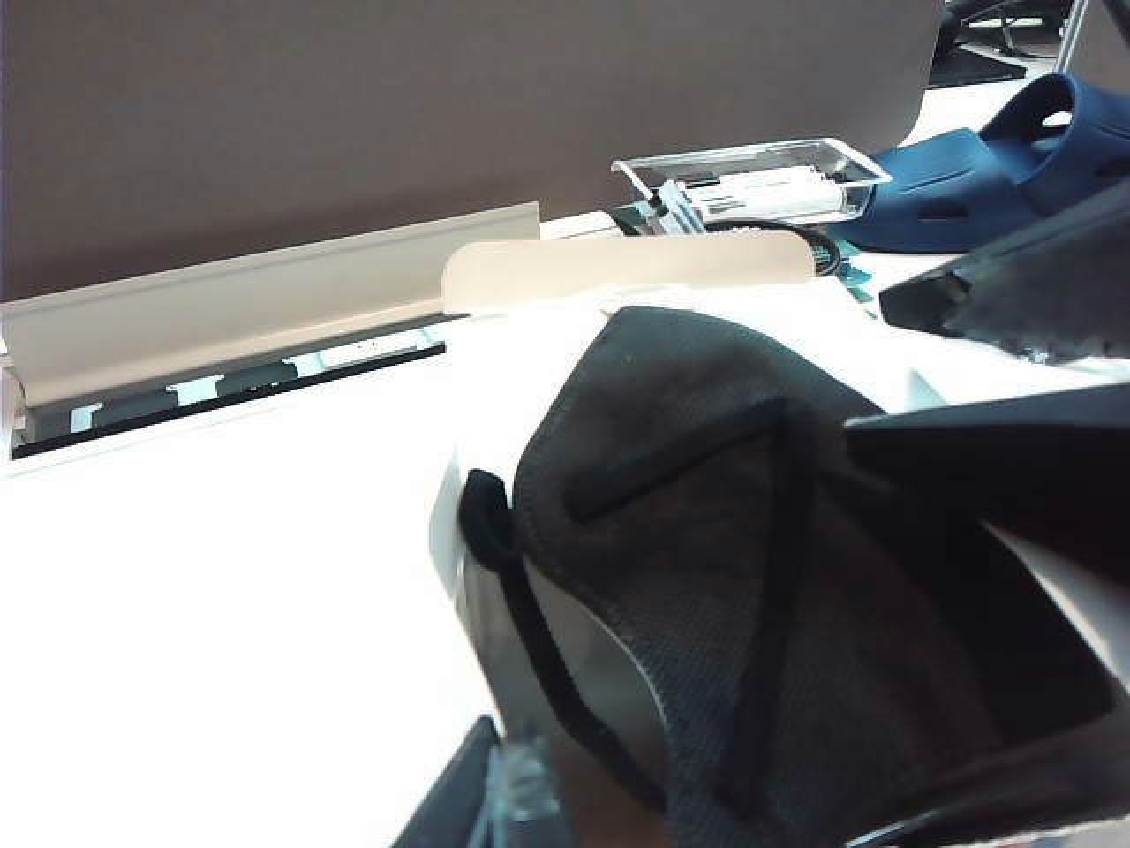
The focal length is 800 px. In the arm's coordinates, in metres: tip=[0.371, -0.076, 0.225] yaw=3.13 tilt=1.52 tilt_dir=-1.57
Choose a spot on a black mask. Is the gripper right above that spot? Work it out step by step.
Black mask: pixel (760, 566)
Going straight down, the gripper lands: below the picture
Error right in the picture ≈ 0.040 m
Error up in the picture ≈ 0.053 m
Picture right, in the arm's axes = (cos(yaw), sin(yaw)) = (cos(3.13), sin(3.13)) = (-1.000, 0.012)
Picture up, in the arm's axes = (-sin(yaw), cos(yaw)) = (-0.012, -1.000)
Move = error right × picture right + error up × picture up = 0.040 × (-1.000, 0.012) + 0.053 × (-0.012, -1.000) = (-0.041, -0.053) m
Target = tip + move = (0.371, -0.076) + (-0.041, -0.053) = (0.330, -0.129) m
Length of the move = √((-0.041)² + (-0.053)²) = 0.067 m
Lined up (within 0.02 m)? 0.067 ≥ 0.02, so no
